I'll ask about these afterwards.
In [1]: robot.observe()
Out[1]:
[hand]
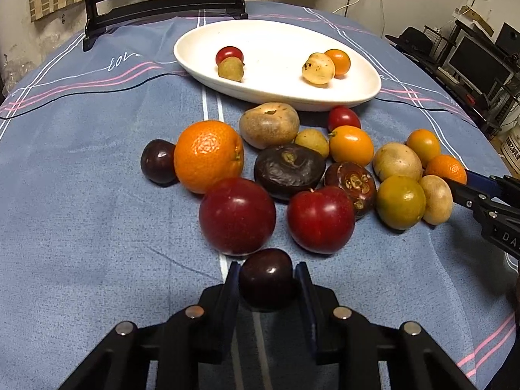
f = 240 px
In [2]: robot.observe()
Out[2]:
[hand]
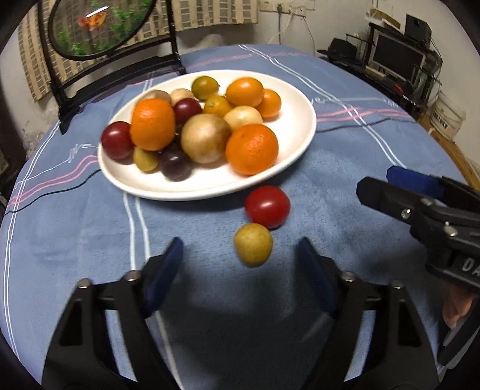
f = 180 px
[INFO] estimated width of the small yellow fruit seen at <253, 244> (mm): 24
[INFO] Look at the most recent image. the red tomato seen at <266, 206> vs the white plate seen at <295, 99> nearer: red tomato
